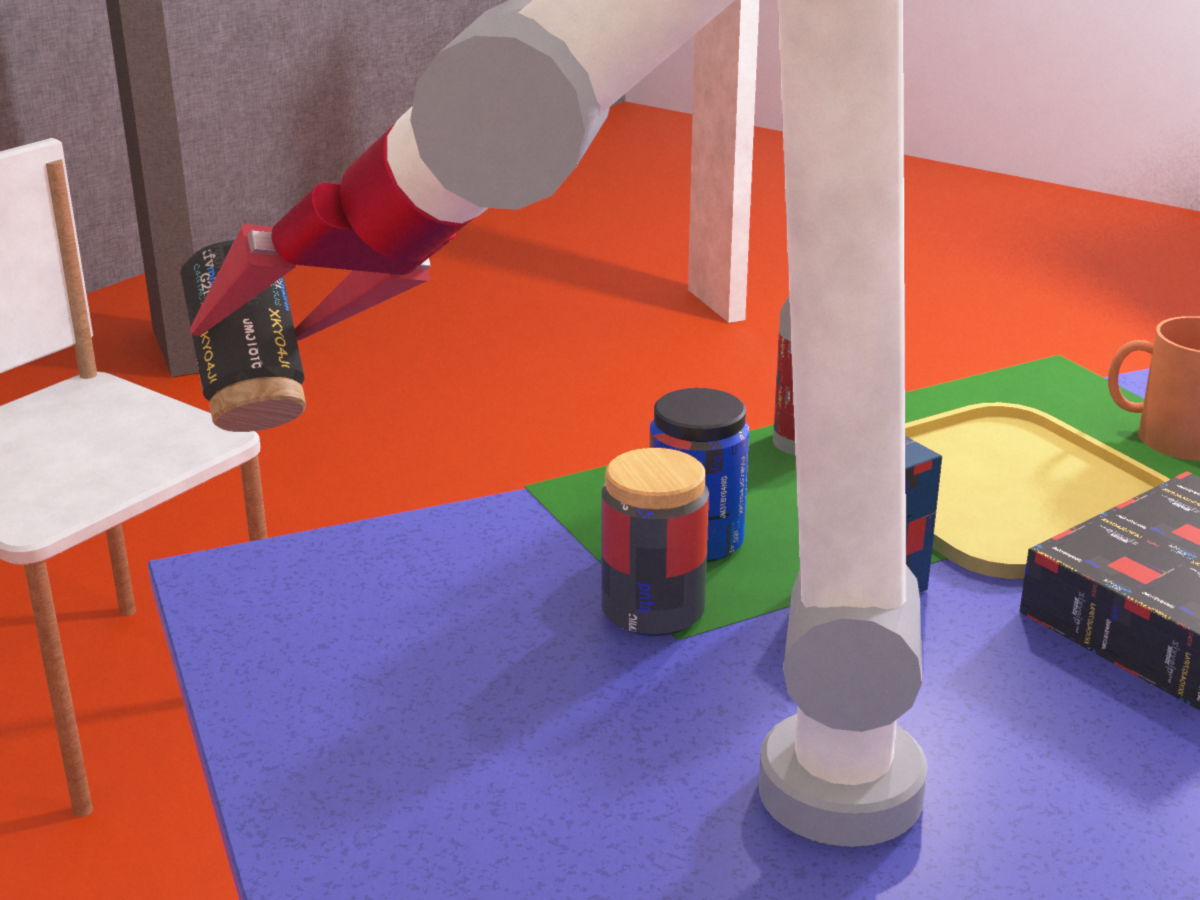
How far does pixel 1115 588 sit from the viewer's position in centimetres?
117.6

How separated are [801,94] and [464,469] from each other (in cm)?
247.1

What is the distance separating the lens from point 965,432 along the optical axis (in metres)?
1.534

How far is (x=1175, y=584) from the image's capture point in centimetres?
118.1

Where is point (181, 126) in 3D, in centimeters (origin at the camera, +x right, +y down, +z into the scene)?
(-113.0, -87.3, 423.6)

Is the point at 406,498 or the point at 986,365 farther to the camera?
the point at 986,365

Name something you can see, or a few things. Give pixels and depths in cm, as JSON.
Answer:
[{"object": "jar", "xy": [245, 351], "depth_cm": 94.0}]

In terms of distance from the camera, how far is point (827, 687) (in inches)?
38.02

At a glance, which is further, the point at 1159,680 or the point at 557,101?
the point at 1159,680

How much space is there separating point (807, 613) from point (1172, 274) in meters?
3.619

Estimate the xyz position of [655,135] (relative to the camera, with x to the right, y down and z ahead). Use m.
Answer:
(0.193, -1.092, 5.451)

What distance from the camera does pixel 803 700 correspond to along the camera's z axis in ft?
3.193

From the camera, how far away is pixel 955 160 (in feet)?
16.859

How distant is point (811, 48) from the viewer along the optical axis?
809mm

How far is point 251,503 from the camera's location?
240.0 centimetres

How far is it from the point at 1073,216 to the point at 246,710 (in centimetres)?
400.7

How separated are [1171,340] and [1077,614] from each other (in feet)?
1.420

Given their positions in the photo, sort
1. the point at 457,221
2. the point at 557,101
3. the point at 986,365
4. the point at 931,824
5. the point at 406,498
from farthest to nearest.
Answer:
1. the point at 986,365
2. the point at 406,498
3. the point at 931,824
4. the point at 457,221
5. the point at 557,101
